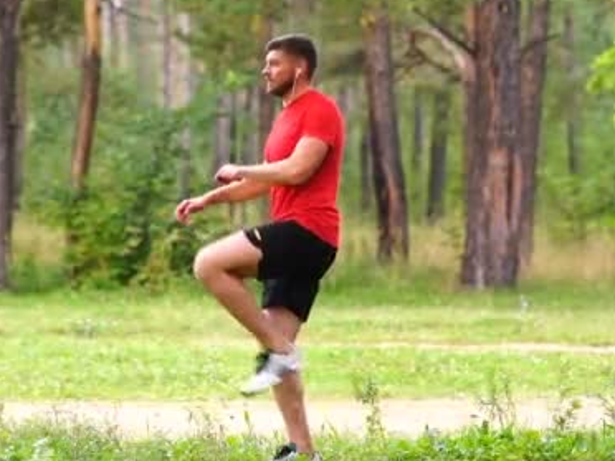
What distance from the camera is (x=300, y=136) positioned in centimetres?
1401

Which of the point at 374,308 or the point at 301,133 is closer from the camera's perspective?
the point at 301,133

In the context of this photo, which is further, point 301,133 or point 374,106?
point 374,106

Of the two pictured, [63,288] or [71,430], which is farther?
[63,288]

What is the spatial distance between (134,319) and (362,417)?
49.6 feet

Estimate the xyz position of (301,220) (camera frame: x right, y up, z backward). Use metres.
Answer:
(-0.03, 0.05, -13.96)

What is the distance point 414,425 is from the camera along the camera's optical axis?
65.4ft

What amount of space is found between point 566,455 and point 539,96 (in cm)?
4228

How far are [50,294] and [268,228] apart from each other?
95.3 ft

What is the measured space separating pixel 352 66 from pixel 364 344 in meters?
27.6

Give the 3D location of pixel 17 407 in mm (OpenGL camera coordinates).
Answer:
(-2025, -1235, -21311)

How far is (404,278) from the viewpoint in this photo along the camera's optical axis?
1844 inches

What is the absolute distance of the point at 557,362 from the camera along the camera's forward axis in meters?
27.1

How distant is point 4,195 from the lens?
44378 millimetres

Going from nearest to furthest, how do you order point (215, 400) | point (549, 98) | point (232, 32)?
point (215, 400) < point (232, 32) < point (549, 98)

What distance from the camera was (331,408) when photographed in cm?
2177

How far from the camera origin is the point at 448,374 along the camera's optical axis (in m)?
25.4

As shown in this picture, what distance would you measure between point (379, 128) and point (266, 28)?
3030mm

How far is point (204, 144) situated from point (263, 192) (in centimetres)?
5635

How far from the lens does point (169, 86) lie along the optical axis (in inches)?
2692

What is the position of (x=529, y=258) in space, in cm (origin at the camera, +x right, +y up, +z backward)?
(383, -48, -5266)

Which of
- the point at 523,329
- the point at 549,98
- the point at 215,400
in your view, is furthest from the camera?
the point at 549,98

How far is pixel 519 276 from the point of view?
49.6 metres
